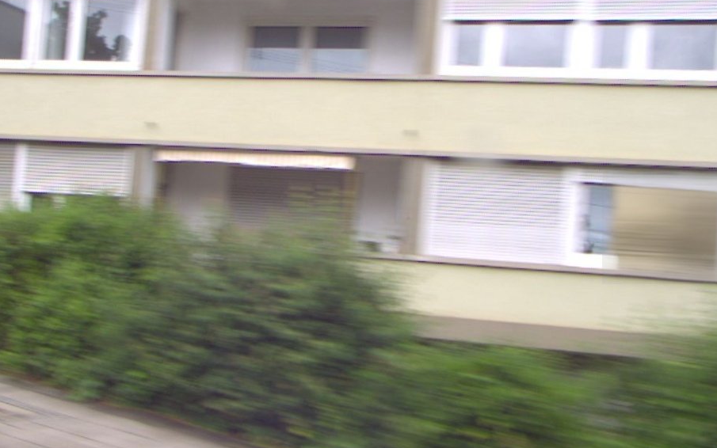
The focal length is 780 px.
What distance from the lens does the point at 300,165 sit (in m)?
12.9

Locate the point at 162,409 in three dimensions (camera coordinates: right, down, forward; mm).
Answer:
(-2134, 1933, 8203)

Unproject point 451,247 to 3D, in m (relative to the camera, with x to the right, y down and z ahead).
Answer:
(1.45, 0.36, 12.45)

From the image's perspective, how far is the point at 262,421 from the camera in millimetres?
7517

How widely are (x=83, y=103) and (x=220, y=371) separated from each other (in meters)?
7.69

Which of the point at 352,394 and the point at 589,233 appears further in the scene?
the point at 589,233

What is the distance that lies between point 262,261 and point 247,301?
0.47m

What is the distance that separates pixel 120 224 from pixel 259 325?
4735 millimetres

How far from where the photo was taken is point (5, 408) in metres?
7.62

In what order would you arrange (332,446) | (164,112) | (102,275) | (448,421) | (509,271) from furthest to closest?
1. (164,112)
2. (509,271)
3. (102,275)
4. (332,446)
5. (448,421)

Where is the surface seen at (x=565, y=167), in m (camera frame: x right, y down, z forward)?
(3.12, -0.81, 12.36)

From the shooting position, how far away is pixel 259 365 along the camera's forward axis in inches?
295

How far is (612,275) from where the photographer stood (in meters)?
12.0

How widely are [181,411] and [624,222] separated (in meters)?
7.40

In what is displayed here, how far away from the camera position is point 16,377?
9.01 m

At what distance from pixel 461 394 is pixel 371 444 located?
100cm

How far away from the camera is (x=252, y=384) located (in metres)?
7.53

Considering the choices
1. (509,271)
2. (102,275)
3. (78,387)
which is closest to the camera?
(78,387)

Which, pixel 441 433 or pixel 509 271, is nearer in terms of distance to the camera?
pixel 441 433

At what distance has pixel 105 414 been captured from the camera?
7980 millimetres

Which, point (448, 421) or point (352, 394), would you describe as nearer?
point (448, 421)

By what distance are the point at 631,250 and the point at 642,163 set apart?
1.25m

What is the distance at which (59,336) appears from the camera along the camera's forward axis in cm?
892
